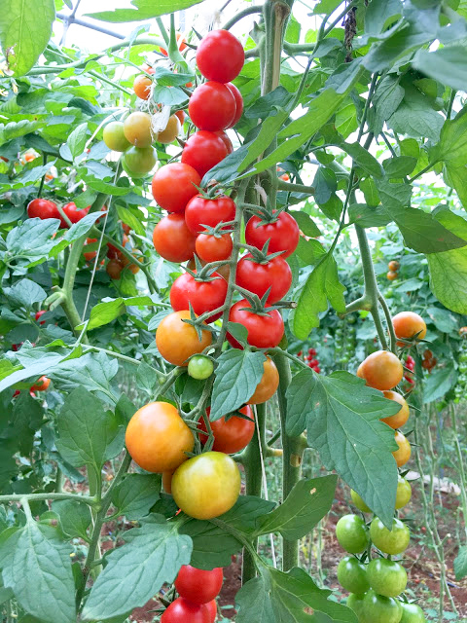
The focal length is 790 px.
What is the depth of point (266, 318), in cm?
41.9
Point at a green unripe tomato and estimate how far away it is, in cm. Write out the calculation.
Position in the image: (386, 577)
Endpoints: (369, 564), (404, 590)
Span in pixels = sqrt((404 - 369)**2 + (590 - 564)**2) = 44 px
Physical span ~ 2.9 cm
Depth = focal length * physical span / span in pixels = 790 * 2.9 / 44 = 52.1 cm
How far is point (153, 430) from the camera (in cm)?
38.9
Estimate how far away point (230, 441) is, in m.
0.419
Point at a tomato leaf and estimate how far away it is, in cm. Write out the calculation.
Position in the image: (347, 432)
Endpoints: (305, 370), (392, 516)
Span in pixels = sqrt((392 - 305)**2 + (516 - 370)**2) = 170 px
Physical span ~ 8.9 cm
Depth = focal length * physical span / span in pixels = 790 * 8.9 / 170 = 41.4 cm
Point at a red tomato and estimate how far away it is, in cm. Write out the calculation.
Position in the image: (198, 294)
Endpoints: (170, 293), (225, 296)
Span in pixels = sqrt((225 - 170)**2 + (296 - 293)**2) = 55 px
Physical span ~ 2.9 cm
Depth = focal length * physical span / span in pixels = 790 * 2.9 / 55 = 41.7 cm
